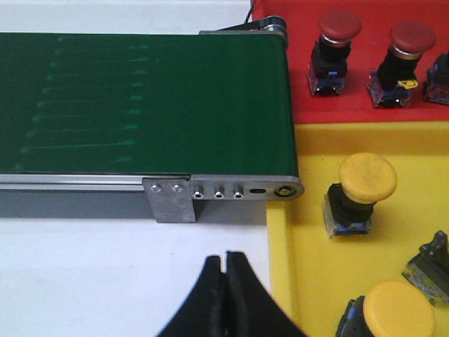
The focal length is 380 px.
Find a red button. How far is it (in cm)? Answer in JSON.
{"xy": [338, 23], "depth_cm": 34.3}
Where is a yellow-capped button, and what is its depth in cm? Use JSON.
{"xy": [398, 311], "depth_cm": 21.4}
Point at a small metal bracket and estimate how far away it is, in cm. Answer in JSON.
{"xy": [168, 193], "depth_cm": 28.4}
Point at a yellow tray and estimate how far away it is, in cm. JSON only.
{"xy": [320, 272], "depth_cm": 30.3}
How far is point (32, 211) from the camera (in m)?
0.336
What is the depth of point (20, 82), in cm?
31.7
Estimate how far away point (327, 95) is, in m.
0.399
